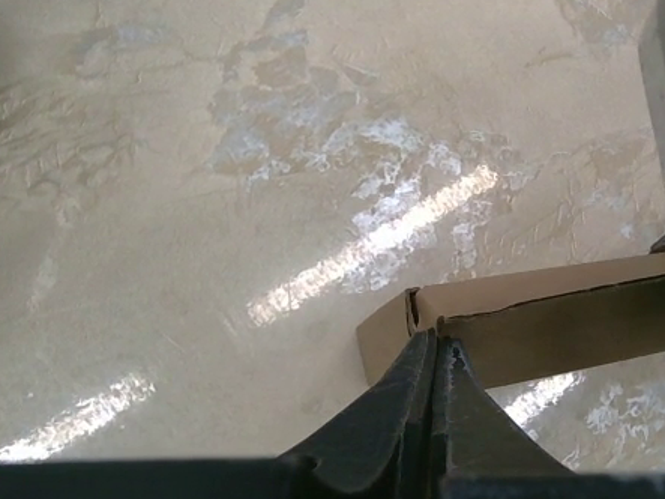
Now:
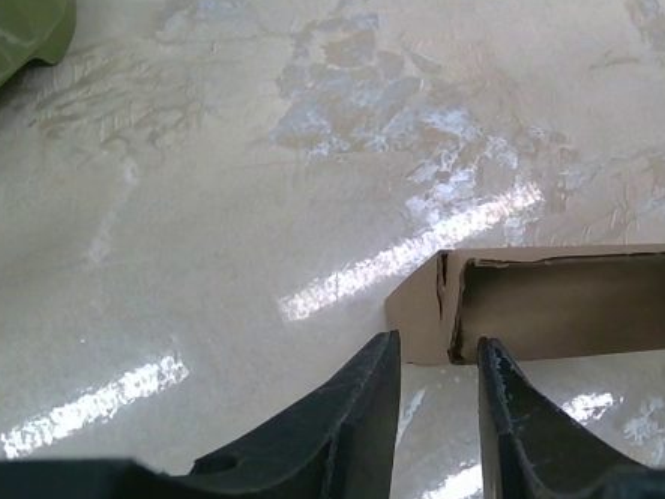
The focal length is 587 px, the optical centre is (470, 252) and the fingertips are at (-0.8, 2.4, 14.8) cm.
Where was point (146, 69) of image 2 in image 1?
[68, 107]
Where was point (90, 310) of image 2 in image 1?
[36, 362]
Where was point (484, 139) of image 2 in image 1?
[425, 147]
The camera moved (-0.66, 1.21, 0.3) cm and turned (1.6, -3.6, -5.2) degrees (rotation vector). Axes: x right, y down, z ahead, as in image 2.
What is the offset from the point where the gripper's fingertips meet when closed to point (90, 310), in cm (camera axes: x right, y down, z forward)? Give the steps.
Match in image 1: (36, 362)
Lens distortion: small
Without the rotation = (36, 362) rotated by (-1.6, 3.6, 5.2) degrees = (80, 337)
Shift in y = 337 - 310 = 27 px
Pixels from centre = 337 - 252 = 85 px
Depth = (focal length * move down - pixels from centre * move ahead) / shift = (587 * 1.21 - 85 * 0.3) / 27 = (710.27 - 25.5) / 27 = 684.77 / 27 = 25.4 cm
Right of the camera: about -16.7 cm
Down from the camera: about 2.5 cm
From the fingertips = (right, down, depth) - fingertips = (-16.7, 2.5, 25.4) - (-0.8, 2.4, 14.8) = (-15.9, 0.1, 10.6) cm
Is that point where the fingertips would close? no
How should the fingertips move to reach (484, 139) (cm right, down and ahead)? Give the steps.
Match in image 1: (425, 147)
Lens distortion: small
Without the rotation = (425, 147) rotated by (-1.6, 3.6, 5.2) degrees = (471, 162)
Shift in y = 162 - 139 = 23 px
Pixels from centre = 162 - 252 = -90 px
Depth = (focal length * move down - pixels from centre * move ahead) / shift = (587 * 1.21 - (-90) * 0.3) / 23 = (710.27 - (-27)) / 23 = 737.27 / 23 = 32.1 cm
Right of the camera = (x - centre x) * depth / focal length = (484 - 470) * 32.1 / 587 = 0.8 cm
Down from the camera = (y - centre y) * depth / focal length = (139 - 252) * 32.1 / 587 = -6.2 cm
From the fingertips = (right, down, depth) - fingertips = (0.8, -6.2, 32.1) - (-0.8, 2.4, 14.8) = (1.6, -8.6, 17.3) cm
Is that point where the fingertips would close? no
